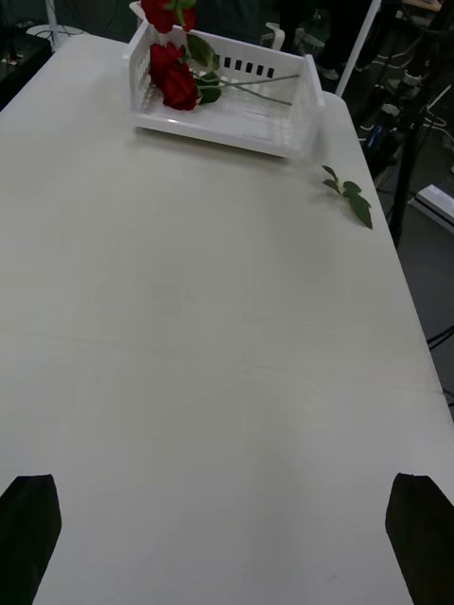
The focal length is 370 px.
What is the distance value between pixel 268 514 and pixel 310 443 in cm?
8.8

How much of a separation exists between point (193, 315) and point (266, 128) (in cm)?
52.7

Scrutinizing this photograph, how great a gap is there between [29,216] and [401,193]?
107.6 cm

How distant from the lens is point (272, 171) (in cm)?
71.6

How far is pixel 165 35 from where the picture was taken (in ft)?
2.551

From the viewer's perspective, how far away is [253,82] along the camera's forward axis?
0.844 meters

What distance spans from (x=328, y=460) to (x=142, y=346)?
9.52 inches

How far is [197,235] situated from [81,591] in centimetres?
43.6

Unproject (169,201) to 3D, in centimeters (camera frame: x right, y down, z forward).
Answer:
(-8.9, -16.4, 60.2)

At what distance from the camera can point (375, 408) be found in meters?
0.445

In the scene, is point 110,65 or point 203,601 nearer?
point 203,601

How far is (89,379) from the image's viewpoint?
39.8 centimetres

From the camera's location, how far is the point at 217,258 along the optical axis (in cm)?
54.5

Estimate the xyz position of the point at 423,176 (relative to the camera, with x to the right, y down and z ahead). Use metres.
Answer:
(1.313, -0.839, 2.437)

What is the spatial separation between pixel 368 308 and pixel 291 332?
138mm

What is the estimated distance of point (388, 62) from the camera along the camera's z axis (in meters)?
3.380

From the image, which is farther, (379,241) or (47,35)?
(47,35)

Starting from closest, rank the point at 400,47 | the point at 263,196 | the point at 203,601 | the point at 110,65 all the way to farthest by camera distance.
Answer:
the point at 203,601 → the point at 263,196 → the point at 110,65 → the point at 400,47

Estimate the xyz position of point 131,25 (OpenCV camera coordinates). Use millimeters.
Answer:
(-741, -2208, 2920)

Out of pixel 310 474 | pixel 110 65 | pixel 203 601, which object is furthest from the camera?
pixel 110 65

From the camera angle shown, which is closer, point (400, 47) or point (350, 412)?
point (350, 412)

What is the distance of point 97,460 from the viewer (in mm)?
352

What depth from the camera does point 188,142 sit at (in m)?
0.721
